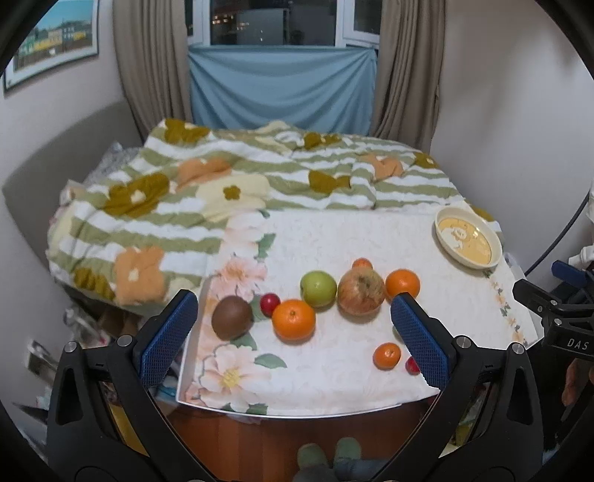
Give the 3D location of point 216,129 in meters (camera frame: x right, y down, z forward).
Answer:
(-0.592, -0.732, 1.523)

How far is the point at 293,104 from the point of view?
1.44 meters

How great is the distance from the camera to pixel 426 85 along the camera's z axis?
1139mm

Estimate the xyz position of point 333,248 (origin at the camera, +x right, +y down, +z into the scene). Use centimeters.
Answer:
(7.0, 4.0, 42.3)

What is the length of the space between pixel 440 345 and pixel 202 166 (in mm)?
988

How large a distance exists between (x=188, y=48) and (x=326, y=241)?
1.60 m

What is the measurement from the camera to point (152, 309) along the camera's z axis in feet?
1.93

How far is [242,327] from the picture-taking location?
0.29 m

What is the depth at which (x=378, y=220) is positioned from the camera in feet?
1.60

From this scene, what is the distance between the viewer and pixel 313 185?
86.8cm

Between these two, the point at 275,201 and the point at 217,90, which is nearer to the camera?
the point at 275,201

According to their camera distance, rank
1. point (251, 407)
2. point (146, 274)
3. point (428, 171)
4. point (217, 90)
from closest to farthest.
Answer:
point (251, 407), point (146, 274), point (428, 171), point (217, 90)

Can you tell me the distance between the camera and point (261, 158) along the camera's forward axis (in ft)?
3.28

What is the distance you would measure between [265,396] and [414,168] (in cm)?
119.4

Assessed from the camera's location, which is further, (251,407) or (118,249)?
(118,249)

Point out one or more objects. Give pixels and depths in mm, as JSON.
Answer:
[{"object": "brown kiwi", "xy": [232, 316], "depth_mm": 282}, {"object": "big reddish apple", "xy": [360, 291], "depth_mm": 289}, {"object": "green apple", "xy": [318, 288], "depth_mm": 309}]

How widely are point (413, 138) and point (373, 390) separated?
5.520 ft

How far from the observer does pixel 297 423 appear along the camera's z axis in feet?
0.66
